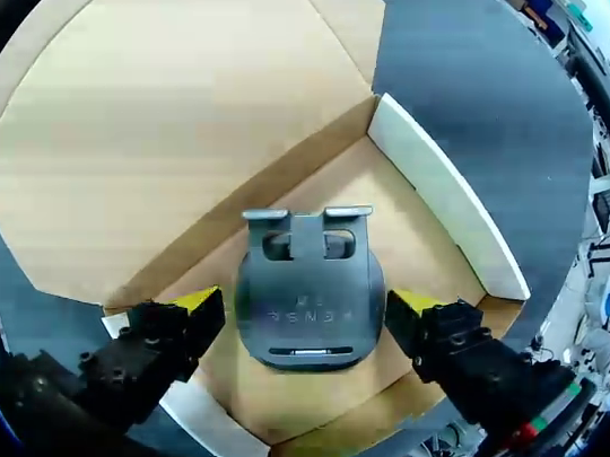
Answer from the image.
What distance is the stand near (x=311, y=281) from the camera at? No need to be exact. 0.11 m
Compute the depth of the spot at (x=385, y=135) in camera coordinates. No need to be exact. 0.12 m
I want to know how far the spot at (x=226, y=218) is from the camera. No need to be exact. 0.11 m
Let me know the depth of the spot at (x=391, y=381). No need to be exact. 0.12 m
